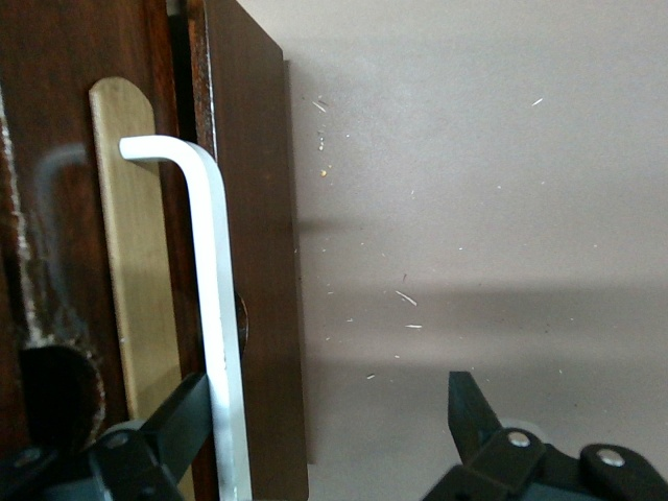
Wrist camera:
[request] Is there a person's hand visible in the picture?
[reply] No, there is no hand in view.
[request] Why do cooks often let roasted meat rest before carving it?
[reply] Resting helps the meat keep more of its juices when it is cut.
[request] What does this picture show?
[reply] A black two-fingered gripper is near a white bar handle fixed to a pale wooden strip on dark brown wood, beside a grey surface scattered with small bits of debris.
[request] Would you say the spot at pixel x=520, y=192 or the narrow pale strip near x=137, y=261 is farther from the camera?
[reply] the spot at pixel x=520, y=192
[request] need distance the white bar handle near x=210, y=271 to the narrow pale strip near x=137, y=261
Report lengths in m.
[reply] about 0.029 m
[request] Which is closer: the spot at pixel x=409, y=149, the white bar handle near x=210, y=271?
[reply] the white bar handle near x=210, y=271
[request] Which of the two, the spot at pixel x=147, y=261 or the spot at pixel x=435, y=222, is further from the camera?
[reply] the spot at pixel x=435, y=222
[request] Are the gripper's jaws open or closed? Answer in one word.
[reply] Open
